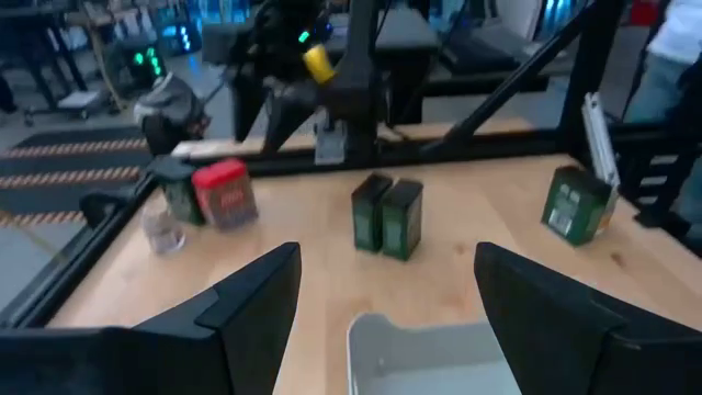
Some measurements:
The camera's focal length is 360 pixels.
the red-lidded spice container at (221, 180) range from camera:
0.454 m
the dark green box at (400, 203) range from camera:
0.384 m
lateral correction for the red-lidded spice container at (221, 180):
Left
